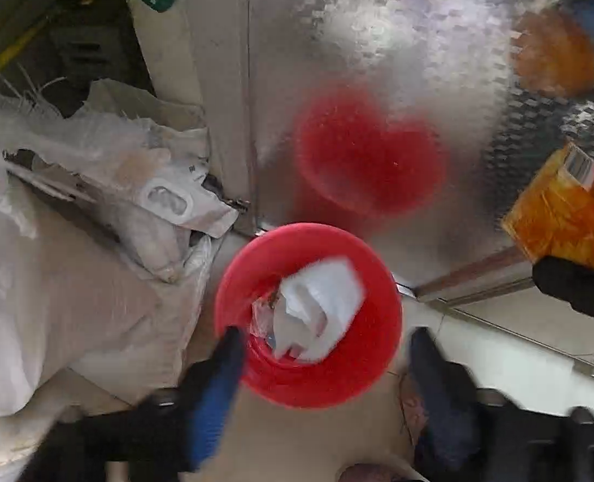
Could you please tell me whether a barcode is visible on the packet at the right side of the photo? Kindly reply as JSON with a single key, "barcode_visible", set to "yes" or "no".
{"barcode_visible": "yes"}
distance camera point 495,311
506 millimetres, roughly.
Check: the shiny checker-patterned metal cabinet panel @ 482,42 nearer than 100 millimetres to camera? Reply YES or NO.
NO
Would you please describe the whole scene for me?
The camera looks down at a round red container on a tiled floor, with some crumpled white material inside it. Behind it is a shiny metal panel that shows its reflection, and pale plastic bags or sacks are piled on the left. Dark gripper parts appear blurred at the bottom, and an orange-yellow packet is at the right edge.
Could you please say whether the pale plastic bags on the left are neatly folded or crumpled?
The pale plastic bags on the left are crumpled.
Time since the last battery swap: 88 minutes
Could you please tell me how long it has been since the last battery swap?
88 minutes
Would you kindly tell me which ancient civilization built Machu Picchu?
Machu Picchu was built by the Inca civilization.
